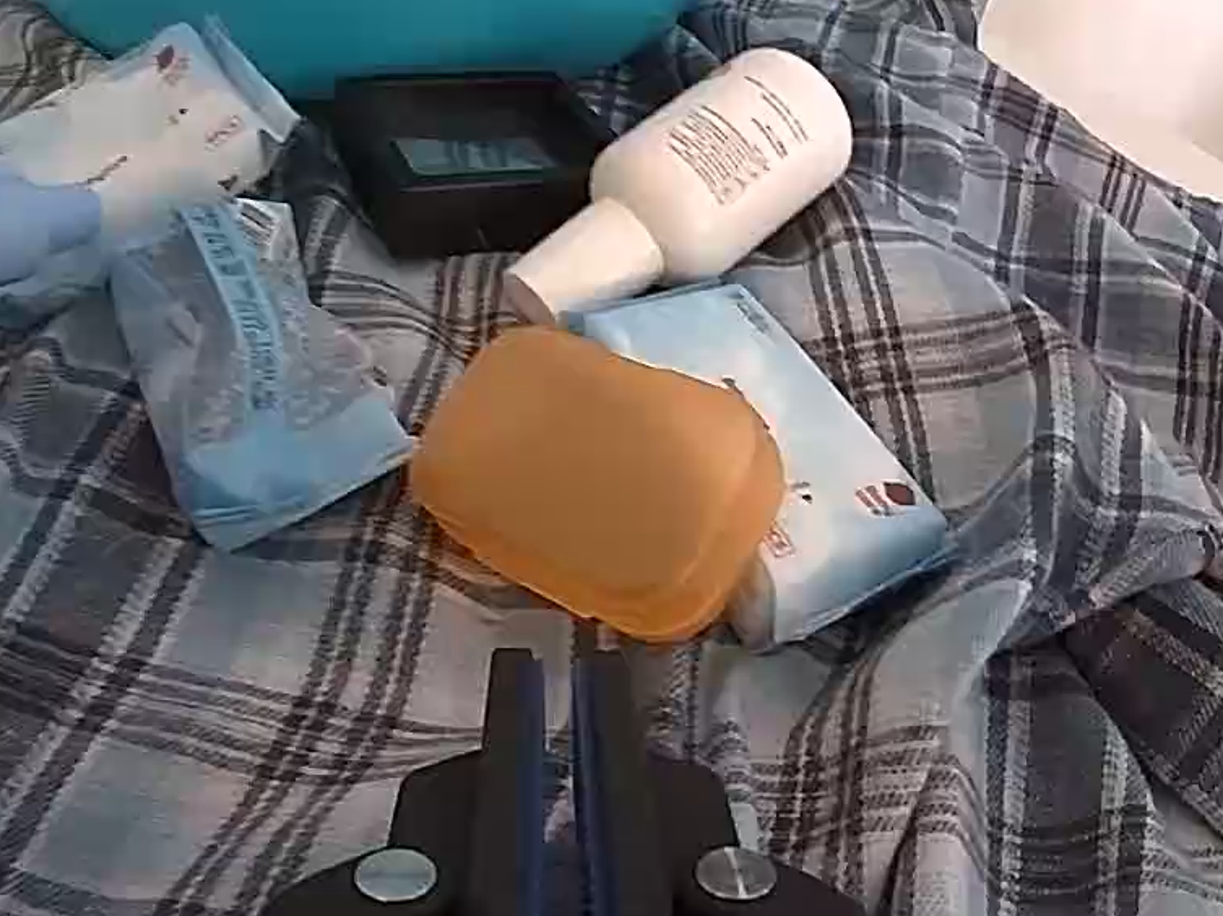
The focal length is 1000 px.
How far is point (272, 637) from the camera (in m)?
0.161
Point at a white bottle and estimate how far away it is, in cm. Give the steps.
Location: (736, 153)
Endpoints: (627, 134), (725, 269)
Apparent size = sqrt((725 - 627)^2 + (269 - 134)^2) = 167 px
Physical size: about 3.7 cm
Depth = focal length * physical size / apparent size = 1000 * 3.7 / 167 = 22.2 cm
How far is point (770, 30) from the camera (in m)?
0.340
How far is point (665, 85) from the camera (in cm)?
32.3
